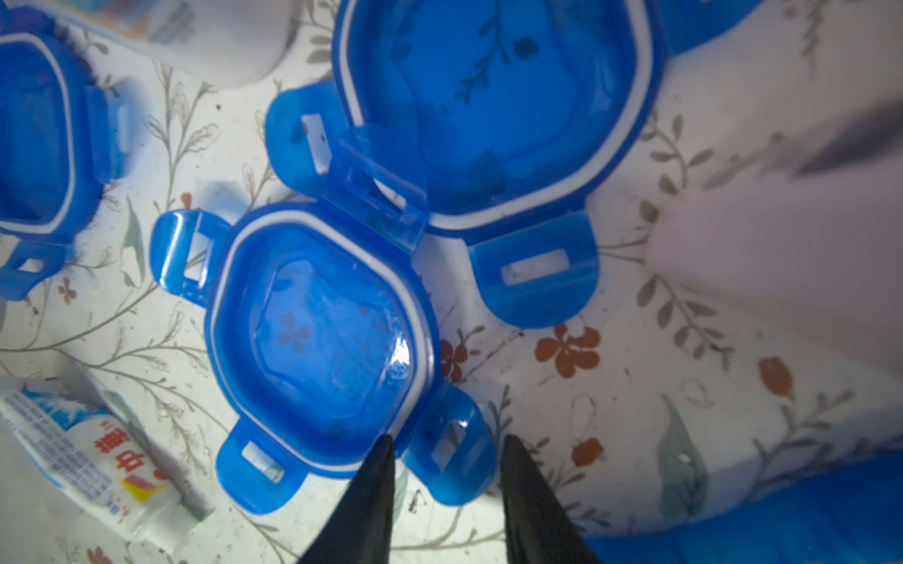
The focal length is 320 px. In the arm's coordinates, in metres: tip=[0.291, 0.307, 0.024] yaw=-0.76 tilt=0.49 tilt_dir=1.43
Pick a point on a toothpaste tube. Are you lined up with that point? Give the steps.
Toothpaste tube: pixel (76, 441)
Going straight down, the gripper lands at: (451, 453)
Offset right in the picture ~ -0.168 m
Offset up in the picture ~ -0.022 m, ignoring height (the point only appears above the landing spot because of the viewpoint)
Picture right, in the arm's axes = (cos(yaw), sin(yaw)) = (cos(-0.76), sin(-0.76)) = (0.725, -0.689)
Picture up, in the arm's axes = (-sin(yaw), cos(yaw)) = (0.689, 0.725)
Move = offset right * picture right + offset up * picture up = -0.168 * (0.725, -0.689) + (-0.022) * (0.689, 0.725) = (-0.137, 0.100) m
Target = tip + move = (0.291, 0.307) + (-0.137, 0.100) = (0.154, 0.407) m
Length of the move = sqrt((-0.137)**2 + 0.100**2) = 0.170 m
Lined up (within 0.02 m)? 0.170 >= 0.02, so no
